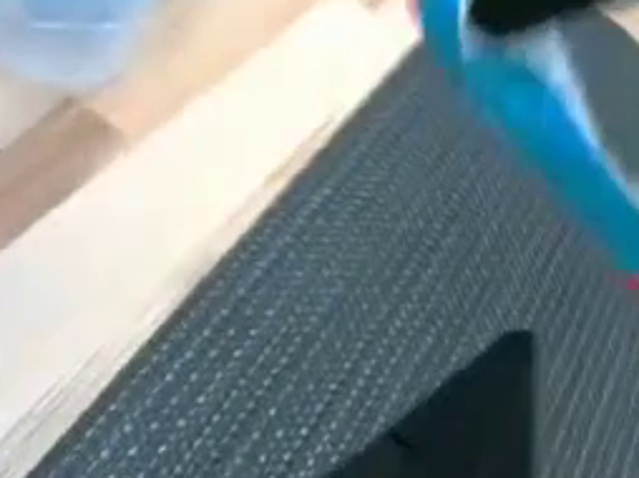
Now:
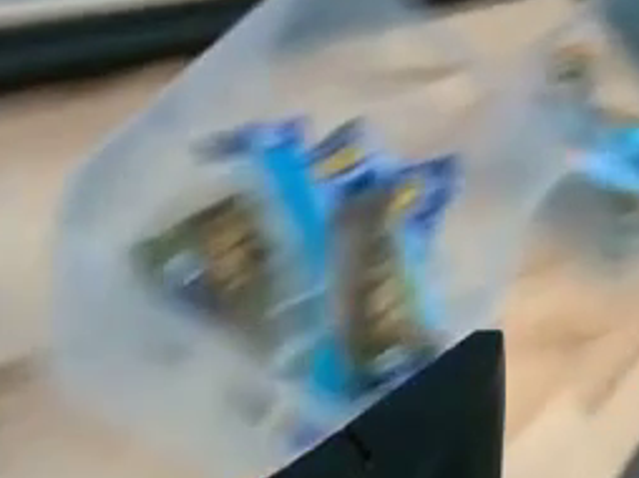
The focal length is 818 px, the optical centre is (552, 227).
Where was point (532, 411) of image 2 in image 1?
[305, 2]
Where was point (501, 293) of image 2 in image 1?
out of view
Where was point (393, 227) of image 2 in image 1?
out of view
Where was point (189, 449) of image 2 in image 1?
out of view
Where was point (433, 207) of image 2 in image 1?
out of view
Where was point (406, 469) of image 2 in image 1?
on the gripper
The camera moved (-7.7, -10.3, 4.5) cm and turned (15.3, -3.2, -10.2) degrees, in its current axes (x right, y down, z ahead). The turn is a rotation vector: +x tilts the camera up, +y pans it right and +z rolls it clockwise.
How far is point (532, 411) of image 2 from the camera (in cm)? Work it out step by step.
Same point in image 1: (305, 2)
Lens distortion: small
Corrected for the turn = (305, 2) rotated by (-15.3, 3.2, 10.2) degrees = (385, 193)
Shift in y = 193 − 411 = -218 px
Pixels from centre = 193 − 227 = -34 px
Depth = (focal length × move down − pixels from centre × move ahead) / shift = (818 × (-10.3) − (-34) × 4.5) / (-218) = (-8425.4 − (-153)) / (-218) = -8272.4 / (-218) = 37.9 cm
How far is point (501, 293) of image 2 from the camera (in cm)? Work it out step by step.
Same point in image 1: out of view, so can't triangulate
Estimated depth ≈ 40.5 cm
